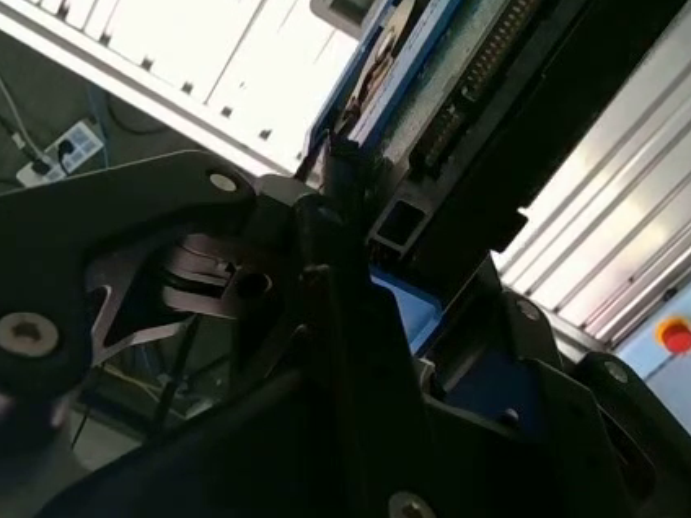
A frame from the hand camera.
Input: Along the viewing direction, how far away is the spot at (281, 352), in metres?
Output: 0.102 m
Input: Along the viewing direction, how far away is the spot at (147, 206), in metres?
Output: 0.099 m
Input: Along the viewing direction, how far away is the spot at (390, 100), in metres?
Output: 0.155 m
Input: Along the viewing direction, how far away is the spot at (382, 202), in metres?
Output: 0.130 m
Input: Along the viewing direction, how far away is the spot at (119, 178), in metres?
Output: 0.102 m
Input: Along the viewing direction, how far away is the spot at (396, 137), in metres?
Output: 0.142 m
